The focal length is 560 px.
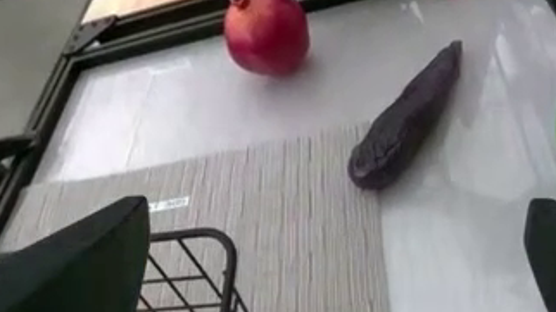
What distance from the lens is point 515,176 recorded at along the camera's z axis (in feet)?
1.254

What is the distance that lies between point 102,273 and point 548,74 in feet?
1.384

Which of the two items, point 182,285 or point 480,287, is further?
point 182,285

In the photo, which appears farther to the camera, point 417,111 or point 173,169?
point 173,169

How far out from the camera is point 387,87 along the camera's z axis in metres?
0.480

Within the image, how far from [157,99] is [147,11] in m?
0.159

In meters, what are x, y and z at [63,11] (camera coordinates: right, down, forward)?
(-1.078, -0.729, 2.781)

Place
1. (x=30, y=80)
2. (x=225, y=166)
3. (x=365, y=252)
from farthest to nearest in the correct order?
(x=30, y=80)
(x=225, y=166)
(x=365, y=252)

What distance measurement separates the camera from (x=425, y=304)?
13.77 inches

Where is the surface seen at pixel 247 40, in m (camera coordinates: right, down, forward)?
(-0.027, -0.103, 0.493)

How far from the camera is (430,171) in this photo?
0.410 meters

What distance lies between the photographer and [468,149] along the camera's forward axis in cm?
41.0

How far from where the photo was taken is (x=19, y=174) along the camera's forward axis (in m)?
0.574

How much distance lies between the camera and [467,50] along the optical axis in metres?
0.473

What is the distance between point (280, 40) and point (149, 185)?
0.575ft

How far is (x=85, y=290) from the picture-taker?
81 millimetres

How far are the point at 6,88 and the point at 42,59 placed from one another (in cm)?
20.4

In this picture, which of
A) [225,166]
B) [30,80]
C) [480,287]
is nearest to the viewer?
[480,287]

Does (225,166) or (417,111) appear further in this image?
(225,166)

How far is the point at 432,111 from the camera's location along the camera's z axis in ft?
1.395

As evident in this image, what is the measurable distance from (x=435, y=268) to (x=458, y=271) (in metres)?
0.014

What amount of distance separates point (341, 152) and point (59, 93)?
36.3 centimetres

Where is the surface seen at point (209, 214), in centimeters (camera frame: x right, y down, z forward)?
(-5.5, 4.7, 45.9)
